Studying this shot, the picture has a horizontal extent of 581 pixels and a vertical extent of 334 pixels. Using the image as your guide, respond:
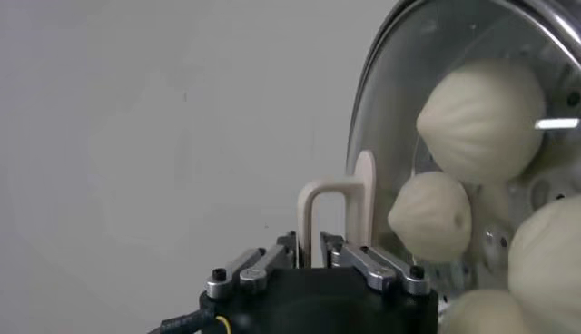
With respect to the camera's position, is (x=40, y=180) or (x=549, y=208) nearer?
(x=549, y=208)

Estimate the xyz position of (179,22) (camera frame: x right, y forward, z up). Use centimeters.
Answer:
(-18.4, 47.8, 23.8)

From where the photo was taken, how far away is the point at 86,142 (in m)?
0.497

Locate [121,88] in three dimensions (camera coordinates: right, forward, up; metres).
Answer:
(-0.284, 0.489, 0.134)

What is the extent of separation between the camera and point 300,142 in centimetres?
50.9

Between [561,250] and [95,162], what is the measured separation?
0.586 meters

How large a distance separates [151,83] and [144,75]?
0.60 inches

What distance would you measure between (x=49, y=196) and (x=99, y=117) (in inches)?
6.41

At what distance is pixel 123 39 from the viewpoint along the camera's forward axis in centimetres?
48.0

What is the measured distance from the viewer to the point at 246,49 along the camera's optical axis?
48.3 centimetres

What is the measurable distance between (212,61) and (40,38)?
27.7 cm

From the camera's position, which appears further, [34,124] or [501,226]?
[34,124]

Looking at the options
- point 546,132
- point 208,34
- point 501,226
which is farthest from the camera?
point 208,34

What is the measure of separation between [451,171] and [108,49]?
0.533 m

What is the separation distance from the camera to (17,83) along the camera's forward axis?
48.2cm

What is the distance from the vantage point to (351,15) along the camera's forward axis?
0.484 metres

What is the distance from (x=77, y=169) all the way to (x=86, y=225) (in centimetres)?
9.9

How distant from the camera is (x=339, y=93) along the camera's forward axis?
0.499 meters

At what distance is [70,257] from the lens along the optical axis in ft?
1.701

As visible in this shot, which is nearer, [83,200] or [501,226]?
[501,226]

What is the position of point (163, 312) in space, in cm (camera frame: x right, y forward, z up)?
(-23.5, 53.6, -25.9)

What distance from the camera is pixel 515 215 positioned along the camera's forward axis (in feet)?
0.611

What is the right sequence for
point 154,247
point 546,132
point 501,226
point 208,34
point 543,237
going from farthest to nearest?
point 154,247, point 208,34, point 501,226, point 546,132, point 543,237
